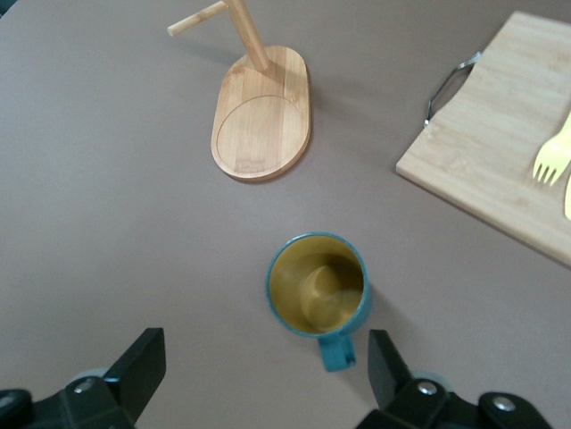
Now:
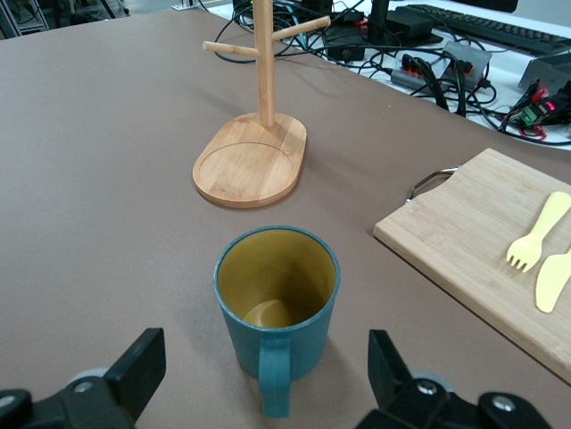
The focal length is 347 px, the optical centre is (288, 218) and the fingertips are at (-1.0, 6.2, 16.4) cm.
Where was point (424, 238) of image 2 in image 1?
[446, 167]
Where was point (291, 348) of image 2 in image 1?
[342, 338]
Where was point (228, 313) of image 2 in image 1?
[286, 328]
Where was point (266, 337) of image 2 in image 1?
[320, 338]
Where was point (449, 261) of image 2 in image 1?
[473, 187]
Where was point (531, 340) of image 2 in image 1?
[559, 252]
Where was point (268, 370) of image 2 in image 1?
[327, 359]
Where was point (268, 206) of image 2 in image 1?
[291, 168]
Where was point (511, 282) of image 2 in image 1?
[539, 195]
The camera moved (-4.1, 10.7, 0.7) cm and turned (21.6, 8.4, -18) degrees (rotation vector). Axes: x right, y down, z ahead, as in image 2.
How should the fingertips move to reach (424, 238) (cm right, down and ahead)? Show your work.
In image 1: (446, 167)
Lens distortion: small
With the camera's turn undone = (446, 167) rotated by (-21.6, -8.4, 18) degrees = (381, 340)
Shift in y = 340 - 238 = 102 px
Pixels from centre = 340 - 218 = 122 px
Depth = (focal length * move down - pixels from centre * move ahead) / shift = (347 * 10.7 - 122 * 0.7) / 102 = (3712.9 - 85.4) / 102 = 3627.5 / 102 = 35.6 cm
Right of the camera = (x - centre x) * depth / focal length = (424 - 288) * 35.6 / 347 = 14.0 cm
Down from the camera = (y - centre y) * depth / focal length = (238 - 218) * 35.6 / 347 = 2.1 cm
Offset = (right, down, depth) - fingertips = (14.0, 2.1, 35.6) - (-1.0, 6.2, 16.4) = (15.0, -4.1, 19.2) cm
Is that point where the fingertips would close? no
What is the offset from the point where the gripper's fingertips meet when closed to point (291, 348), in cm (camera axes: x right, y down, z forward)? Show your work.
In image 1: (342, 338)
Lens distortion: small
With the camera's turn undone = (342, 338) rotated by (-21.6, -8.4, 18) degrees = (225, 519)
Shift in y = 519 - 348 = 171 px
Pixels from centre = 519 - 218 = 301 px
Depth = (focal length * move down - pixels from centre * move ahead) / shift = (347 * 10.7 - 301 * 0.7) / 171 = (3712.9 - 210.7) / 171 = 3502.2 / 171 = 20.5 cm
Right of the camera = (x - centre x) * depth / focal length = (291 - 288) * 20.5 / 347 = 0.2 cm
Down from the camera = (y - centre y) * depth / focal length = (348 - 218) * 20.5 / 347 = 7.7 cm
Offset = (right, down, depth) - fingertips = (0.2, 7.7, 20.5) - (-1.0, 6.2, 16.4) = (1.2, 1.5, 4.1) cm
Is that point where the fingertips would close? no
